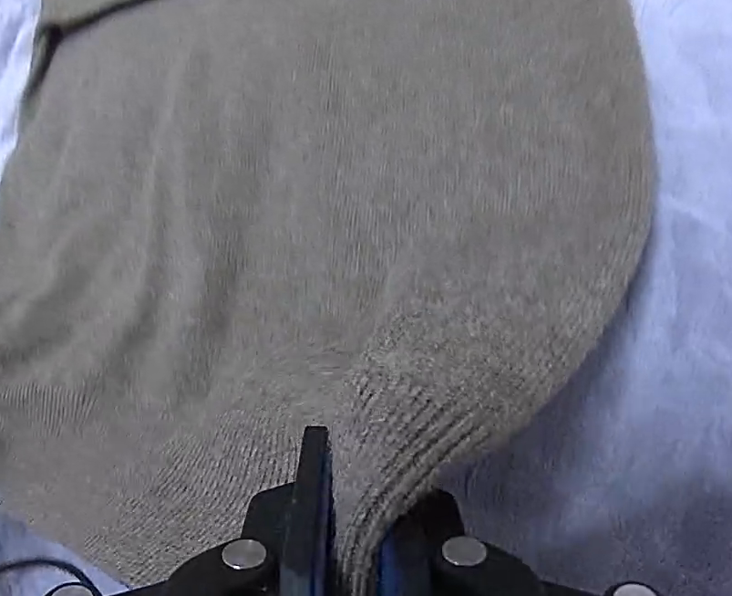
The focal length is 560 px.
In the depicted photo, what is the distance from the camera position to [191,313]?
0.734 ft

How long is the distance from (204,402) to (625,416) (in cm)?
15.3

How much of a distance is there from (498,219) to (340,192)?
62 millimetres

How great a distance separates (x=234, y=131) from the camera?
0.774 feet

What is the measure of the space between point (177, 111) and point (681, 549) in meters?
0.277

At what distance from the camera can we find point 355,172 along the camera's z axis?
0.661 feet

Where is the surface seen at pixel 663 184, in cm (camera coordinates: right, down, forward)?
(8.9, -3.4, 15.0)

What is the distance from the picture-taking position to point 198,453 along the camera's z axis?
20.2 centimetres

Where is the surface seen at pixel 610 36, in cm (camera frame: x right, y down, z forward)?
(8.3, -8.8, 16.3)

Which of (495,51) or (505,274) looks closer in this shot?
(505,274)

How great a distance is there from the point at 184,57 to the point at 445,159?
0.550ft

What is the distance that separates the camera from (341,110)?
211mm

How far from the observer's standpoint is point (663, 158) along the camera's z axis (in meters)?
0.151

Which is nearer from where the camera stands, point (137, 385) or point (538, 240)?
point (538, 240)

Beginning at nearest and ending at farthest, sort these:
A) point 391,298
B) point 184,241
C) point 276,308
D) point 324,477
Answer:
1. point 324,477
2. point 391,298
3. point 276,308
4. point 184,241

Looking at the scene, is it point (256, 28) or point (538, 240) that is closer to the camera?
point (538, 240)

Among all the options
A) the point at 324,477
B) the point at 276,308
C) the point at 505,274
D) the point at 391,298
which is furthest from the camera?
the point at 276,308

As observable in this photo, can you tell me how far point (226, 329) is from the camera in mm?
216

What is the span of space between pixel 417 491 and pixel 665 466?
86mm

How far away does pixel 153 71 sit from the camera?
27.9 centimetres

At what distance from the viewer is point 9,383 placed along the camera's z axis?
0.265 meters

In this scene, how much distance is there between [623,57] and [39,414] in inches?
11.83

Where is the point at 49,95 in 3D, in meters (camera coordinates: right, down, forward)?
(-0.223, -0.145, 0.337)
